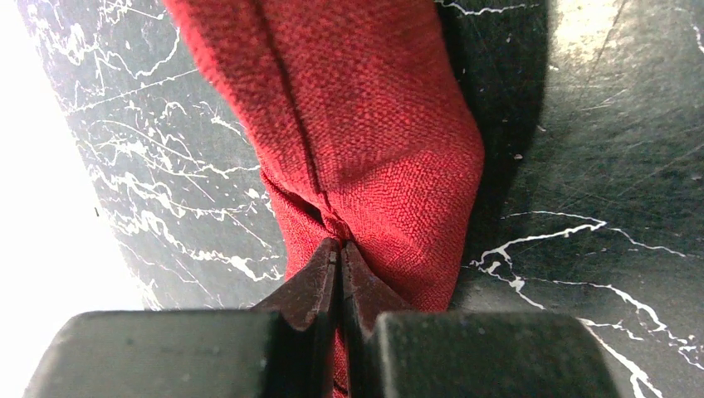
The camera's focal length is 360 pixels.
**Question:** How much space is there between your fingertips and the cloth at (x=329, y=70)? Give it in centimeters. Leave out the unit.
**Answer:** 8.0

